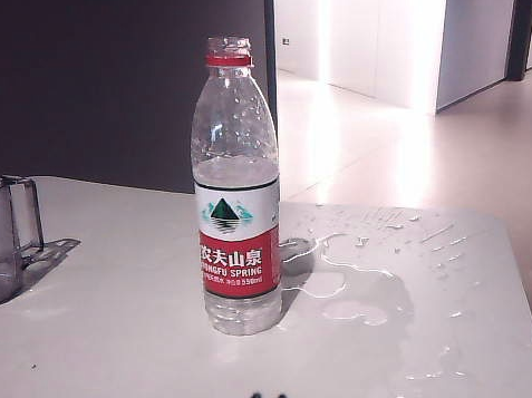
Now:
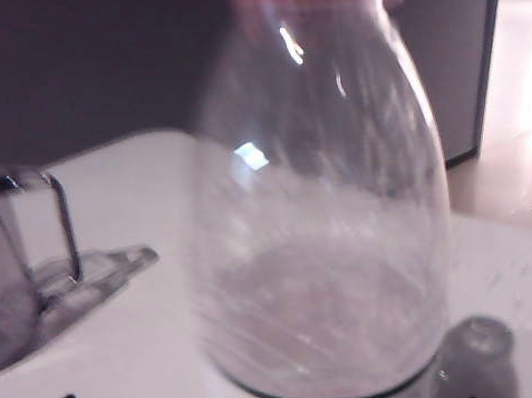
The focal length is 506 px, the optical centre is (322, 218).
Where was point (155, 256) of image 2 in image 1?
[78, 242]
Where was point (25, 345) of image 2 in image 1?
[18, 285]
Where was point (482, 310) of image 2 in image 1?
[293, 235]
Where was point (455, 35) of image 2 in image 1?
hidden
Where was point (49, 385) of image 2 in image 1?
[46, 300]
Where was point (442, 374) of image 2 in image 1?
hidden
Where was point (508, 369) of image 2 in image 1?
[309, 253]
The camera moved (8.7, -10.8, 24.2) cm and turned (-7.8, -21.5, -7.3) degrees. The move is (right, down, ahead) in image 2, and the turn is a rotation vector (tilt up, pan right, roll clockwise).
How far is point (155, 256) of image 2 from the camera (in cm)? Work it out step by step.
Same point in image 1: (78, 242)
Lens distortion: small
Without the rotation = (78, 242) rotated by (7.8, 21.5, 7.3) degrees = (287, 156)
Parallax in x = 287 - 155 = 132 px
Pixels from centre = 287 - 322 = -35 px
Depth = (focal length * move right - pixels from centre * move ahead) / parallax = (506 * 8.7 - (-35) * 24.2) / 132 = (4402.2 - (-847)) / 132 = 5249.2 / 132 = 39.8 cm
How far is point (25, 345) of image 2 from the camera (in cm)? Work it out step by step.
Same point in image 1: (18, 285)
Lens distortion: small
Without the rotation = (18, 285) rotated by (7.8, 21.5, 7.3) degrees = (237, 188)
Parallax in x = 237 - 25 = 212 px
Pixels from centre = 237 - 322 = -85 px
Depth = (focal length * move right - pixels from centre * move ahead) / parallax = (506 * 8.7 - (-85) * 24.2) / 212 = (4402.2 - (-2057)) / 212 = 6459.2 / 212 = 30.5 cm
